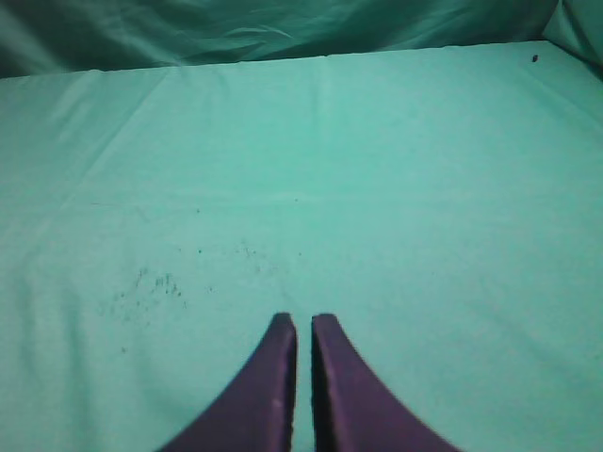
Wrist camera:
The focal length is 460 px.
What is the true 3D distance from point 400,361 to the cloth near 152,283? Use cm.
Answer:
It comes to 18.2 centimeters.
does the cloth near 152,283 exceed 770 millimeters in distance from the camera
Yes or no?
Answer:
No
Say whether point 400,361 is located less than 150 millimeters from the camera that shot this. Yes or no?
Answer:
No
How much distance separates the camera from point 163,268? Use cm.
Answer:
Roughly 34.6 centimeters.
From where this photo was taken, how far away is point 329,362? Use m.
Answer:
Somewhere near 0.090 meters.
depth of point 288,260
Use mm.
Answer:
Roughly 338 millimeters.
